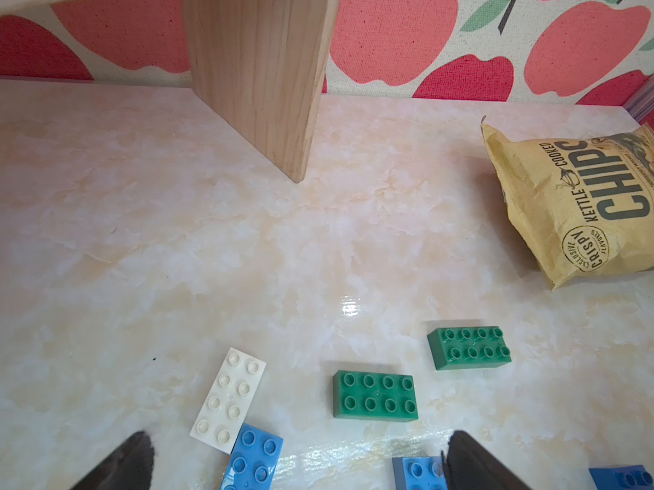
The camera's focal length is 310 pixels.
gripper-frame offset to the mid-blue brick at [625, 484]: 24.5 centimeters to the right, then 15.3 centimeters down, then 7.7 centimeters forward
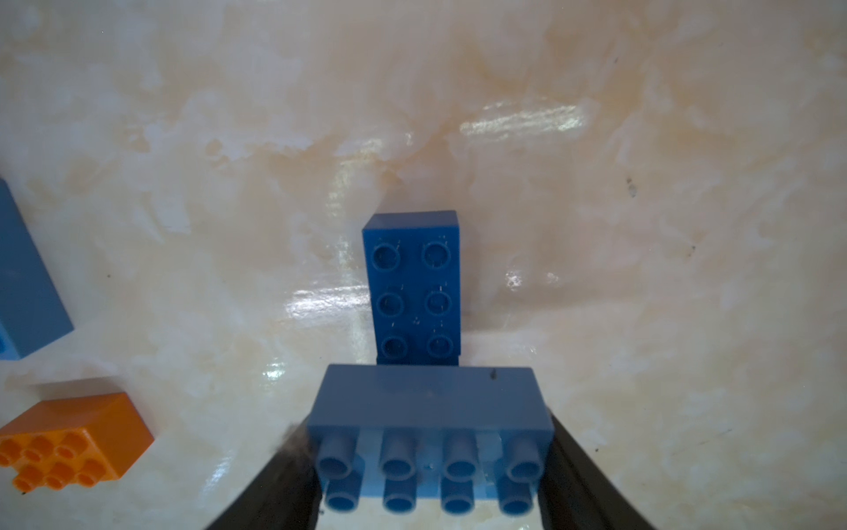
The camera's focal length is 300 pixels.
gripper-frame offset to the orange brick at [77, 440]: 15.5 centimeters to the left, then 3.9 centimeters down, then 2.0 centimeters forward
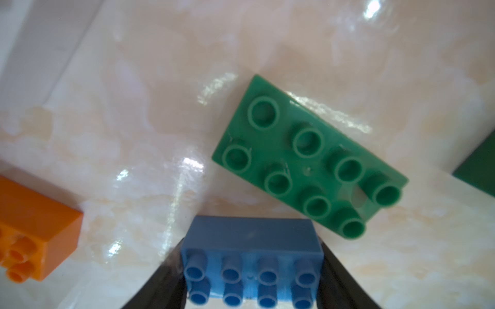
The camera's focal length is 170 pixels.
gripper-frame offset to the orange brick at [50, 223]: 10.2 centimeters to the left, then 1.7 centimeters up, then 0.0 centimeters forward
